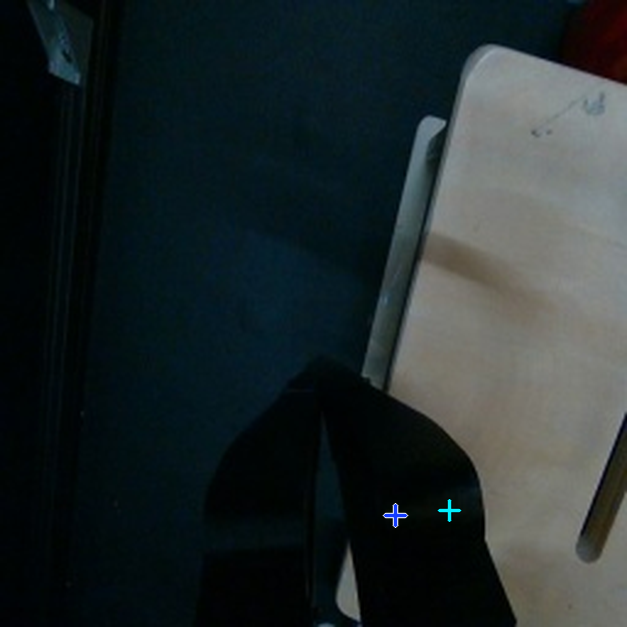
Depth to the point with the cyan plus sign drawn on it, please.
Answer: Approximately 7.1 centimetres
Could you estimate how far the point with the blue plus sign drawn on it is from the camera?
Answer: Approximately 7.0 centimetres
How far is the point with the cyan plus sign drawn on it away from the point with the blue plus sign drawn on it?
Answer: Approximately 1.0 centimetres
